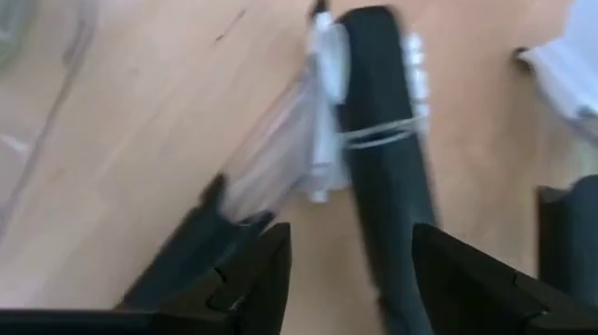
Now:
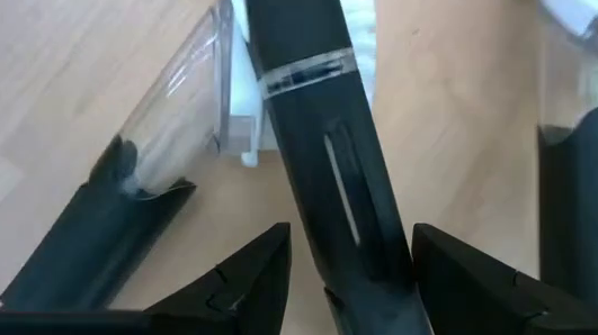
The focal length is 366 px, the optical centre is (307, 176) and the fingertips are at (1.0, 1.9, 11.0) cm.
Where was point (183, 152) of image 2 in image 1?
[271, 188]
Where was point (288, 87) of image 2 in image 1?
[367, 143]
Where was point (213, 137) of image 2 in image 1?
[296, 178]
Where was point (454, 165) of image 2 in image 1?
[467, 212]
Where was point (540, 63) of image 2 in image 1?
[538, 131]
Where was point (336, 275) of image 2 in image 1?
[391, 289]
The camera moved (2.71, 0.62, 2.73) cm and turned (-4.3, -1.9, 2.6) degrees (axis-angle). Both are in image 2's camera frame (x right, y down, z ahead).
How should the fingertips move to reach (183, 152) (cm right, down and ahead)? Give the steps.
Same point in image 1: (271, 188)
Lens distortion: small
With the camera's turn undone = (271, 188) rotated by (4.3, 1.9, -2.6) degrees = (283, 162)
Shift in x = 283 - 183 = 100 px
Pixels from centre = 283 - 307 = -24 px
Depth = (focal length · move right - pixels from centre · move ahead) / shift = (366 · 2.71 - (-24) · 2.73) / 100 = (991.86 - (-65.52)) / 100 = 1057.38 / 100 = 10.6 cm
Right of the camera = (x - centre x) · depth / focal length = (183 - 307) · 10.6 / 366 = -3.6 cm
Down from the camera = (y - centre y) · depth / focal length = (152 - 176) · 10.6 / 366 = -0.7 cm
Offset = (right, down, depth) - fingertips = (-3.6, -0.7, 10.6) - (1.0, 1.9, 11.0) = (-4.6, -2.6, -0.4) cm
Is that point where the fingertips would close? no
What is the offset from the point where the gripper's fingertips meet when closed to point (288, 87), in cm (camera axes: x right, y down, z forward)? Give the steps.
Same point in image 1: (367, 143)
Lens distortion: small
With the camera's turn undone = (367, 143) rotated by (4.3, 1.9, -2.6) degrees = (378, 112)
Shift in x = 378 - 288 = 90 px
Pixels from centre = 378 - 307 = 71 px
Depth = (focal length · move right - pixels from centre · move ahead) / shift = (366 · 2.71 - 71 · 2.73) / 90 = (991.86 - 193.83) / 90 = 798.03 / 90 = 8.9 cm
Right of the camera = (x - centre x) · depth / focal length = (288 - 307) · 8.9 / 366 = -0.5 cm
Down from the camera = (y - centre y) · depth / focal length = (87 - 176) · 8.9 / 366 = -2.2 cm
Offset = (right, down, depth) - fingertips = (-0.5, -2.2, 8.9) - (1.0, 1.9, 11.0) = (-1.5, -4.1, -2.1) cm
Is that point where the fingertips would close? no
